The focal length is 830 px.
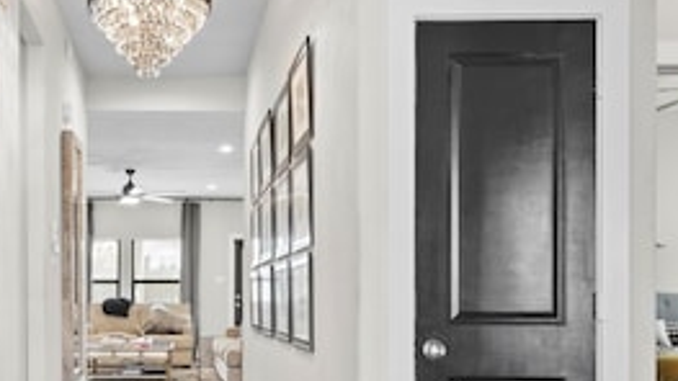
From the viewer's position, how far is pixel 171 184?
12.1 m

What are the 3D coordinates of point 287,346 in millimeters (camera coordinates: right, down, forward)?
(-286, 862, 4571)

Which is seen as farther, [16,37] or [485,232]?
[16,37]

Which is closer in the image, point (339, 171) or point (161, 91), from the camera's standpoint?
point (339, 171)

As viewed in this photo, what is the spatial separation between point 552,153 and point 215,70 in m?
4.38

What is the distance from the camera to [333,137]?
11.2 ft

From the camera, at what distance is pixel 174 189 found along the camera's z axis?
12666 mm

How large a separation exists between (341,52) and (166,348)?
280 inches

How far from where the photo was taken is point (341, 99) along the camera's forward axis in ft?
10.6

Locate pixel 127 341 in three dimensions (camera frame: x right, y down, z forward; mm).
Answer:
(-2613, 1867, 9961)

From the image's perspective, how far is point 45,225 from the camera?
15.5 feet

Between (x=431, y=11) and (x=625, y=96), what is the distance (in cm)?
71

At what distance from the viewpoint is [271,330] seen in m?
5.25

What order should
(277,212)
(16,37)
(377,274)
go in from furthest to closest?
1. (277,212)
2. (16,37)
3. (377,274)

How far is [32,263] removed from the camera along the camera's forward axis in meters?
4.60

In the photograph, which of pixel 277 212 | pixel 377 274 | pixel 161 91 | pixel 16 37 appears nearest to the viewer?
pixel 377 274

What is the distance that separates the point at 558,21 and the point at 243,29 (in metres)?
3.24

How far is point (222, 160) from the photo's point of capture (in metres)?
10.3

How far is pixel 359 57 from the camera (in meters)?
2.98

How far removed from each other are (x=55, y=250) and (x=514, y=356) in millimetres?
3148

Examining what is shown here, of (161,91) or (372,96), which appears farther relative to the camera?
(161,91)

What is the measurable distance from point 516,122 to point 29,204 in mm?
2753

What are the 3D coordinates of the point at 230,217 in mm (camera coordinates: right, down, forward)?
(-1823, 451, 13890)
